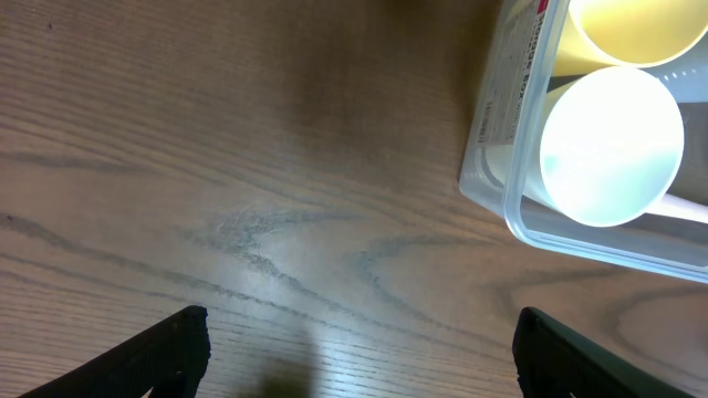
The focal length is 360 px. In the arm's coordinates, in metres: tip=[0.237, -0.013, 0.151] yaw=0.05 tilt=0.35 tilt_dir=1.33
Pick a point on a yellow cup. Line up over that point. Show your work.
Yellow cup: pixel (635, 33)
Where the gripper would land: (332, 222)
Error right in the image ≈ 0.162 m
Error up in the image ≈ 0.114 m
Image right, in the arm's axes = (cos(yaw), sin(yaw)) = (cos(0.05), sin(0.05)) = (0.999, 0.050)
Image up, in the arm's axes = (-sin(yaw), cos(yaw)) = (-0.050, 0.999)
Move = error right × image right + error up × image up = 0.162 × (0.999, 0.050) + 0.114 × (-0.050, 0.999) = (0.156, 0.122) m
New position = tip + move = (0.237, -0.013) + (0.156, 0.122) = (0.393, 0.109) m
Distance to move = √(0.156² + 0.122²) = 0.198 m
Lined up before the move (within 0.02 m)? 0.198 ≥ 0.02, so no
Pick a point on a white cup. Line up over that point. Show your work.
White cup: pixel (608, 147)
Where the gripper would land: (332, 222)
Error right in the image ≈ 0.139 m
Error up in the image ≈ 0.052 m
Image right, in the arm's axes = (cos(yaw), sin(yaw)) = (cos(0.05), sin(0.05)) = (0.999, 0.050)
Image up, in the arm's axes = (-sin(yaw), cos(yaw)) = (-0.050, 0.999)
Move = error right × image right + error up × image up = 0.139 × (0.999, 0.050) + 0.052 × (-0.050, 0.999) = (0.136, 0.059) m
New position = tip + move = (0.237, -0.013) + (0.136, 0.059) = (0.373, 0.046) m
Distance to move = √(0.136² + 0.059²) = 0.148 m
Lined up before the move (within 0.02 m)? 0.148 ≥ 0.02, so no
